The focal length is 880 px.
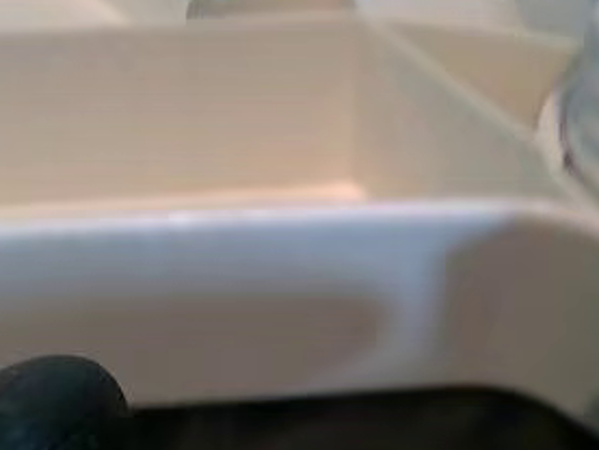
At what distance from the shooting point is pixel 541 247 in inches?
4.34

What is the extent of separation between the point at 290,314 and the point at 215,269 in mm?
13

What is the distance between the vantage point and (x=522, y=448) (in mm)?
121

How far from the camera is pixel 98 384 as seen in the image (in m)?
0.089

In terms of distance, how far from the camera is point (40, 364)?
0.087 metres

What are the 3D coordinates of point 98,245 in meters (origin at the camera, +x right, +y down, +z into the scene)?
(-0.024, 0.003, 0.105)

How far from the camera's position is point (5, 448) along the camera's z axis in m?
0.071

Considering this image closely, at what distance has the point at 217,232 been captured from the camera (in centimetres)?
10.6

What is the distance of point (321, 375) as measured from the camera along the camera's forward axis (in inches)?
4.87

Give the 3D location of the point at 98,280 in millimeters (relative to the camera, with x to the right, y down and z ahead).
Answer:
(-25, 7, 108)

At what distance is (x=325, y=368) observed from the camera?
0.123 m

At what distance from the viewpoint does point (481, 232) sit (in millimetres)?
109

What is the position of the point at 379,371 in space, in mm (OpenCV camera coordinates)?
(12, 21, 125)
